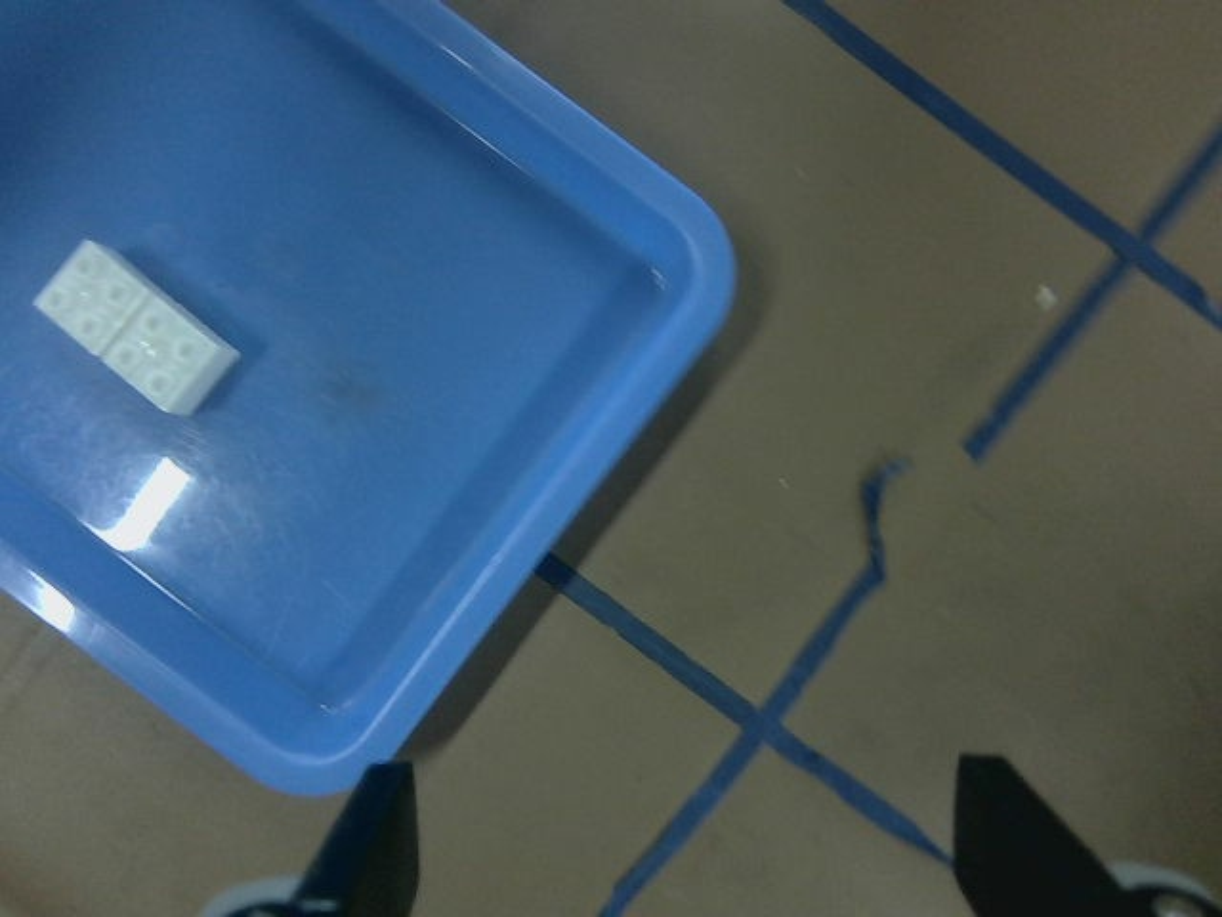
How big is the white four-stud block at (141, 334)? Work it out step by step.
Real size: about 6.8 cm
Edge pixels: (61, 269), (208, 388)
Size in the image = sqrt((208 - 61)^2 + (388 - 269)^2) = 189 px
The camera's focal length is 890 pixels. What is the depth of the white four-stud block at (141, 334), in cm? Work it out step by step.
Distance from the camera = focal length * real size / size in the image = 890 * 6.8 / 189 = 32.0 cm
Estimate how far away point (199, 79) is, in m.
0.35
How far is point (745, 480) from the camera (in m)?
0.35
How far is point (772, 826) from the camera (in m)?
0.35
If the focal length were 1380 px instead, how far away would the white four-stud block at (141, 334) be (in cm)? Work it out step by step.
Distance from the camera = focal length * real size / size in the image = 1380 * 6.8 / 189 = 49.7 cm
